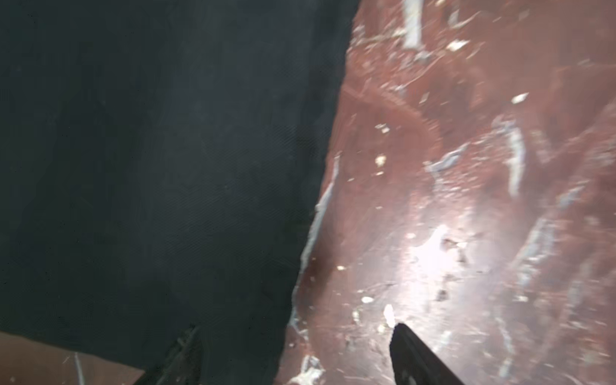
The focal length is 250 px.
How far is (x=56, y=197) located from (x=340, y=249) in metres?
0.15

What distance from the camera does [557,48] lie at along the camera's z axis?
13.2 centimetres

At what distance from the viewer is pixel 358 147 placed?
0.432 ft

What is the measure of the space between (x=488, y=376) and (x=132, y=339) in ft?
0.63

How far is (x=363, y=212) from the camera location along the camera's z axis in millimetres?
134

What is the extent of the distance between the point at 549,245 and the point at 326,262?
4.58 inches

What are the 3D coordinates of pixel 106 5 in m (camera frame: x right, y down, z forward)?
(-0.097, -0.084, 0.117)

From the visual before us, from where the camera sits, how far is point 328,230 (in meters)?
0.13

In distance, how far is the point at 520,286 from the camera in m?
0.14

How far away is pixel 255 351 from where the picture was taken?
0.438 ft

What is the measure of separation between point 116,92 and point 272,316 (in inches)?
5.16

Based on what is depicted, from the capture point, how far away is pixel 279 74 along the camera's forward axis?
0.12 metres

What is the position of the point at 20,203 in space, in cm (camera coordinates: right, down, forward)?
(-14.7, 0.5, 12.1)

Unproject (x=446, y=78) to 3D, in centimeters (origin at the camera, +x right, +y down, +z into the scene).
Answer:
(7.0, -5.4, 13.1)

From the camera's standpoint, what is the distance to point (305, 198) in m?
0.13

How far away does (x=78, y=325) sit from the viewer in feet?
0.42

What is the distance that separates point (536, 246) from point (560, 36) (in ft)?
0.33

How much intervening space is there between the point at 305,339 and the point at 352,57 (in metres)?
0.14
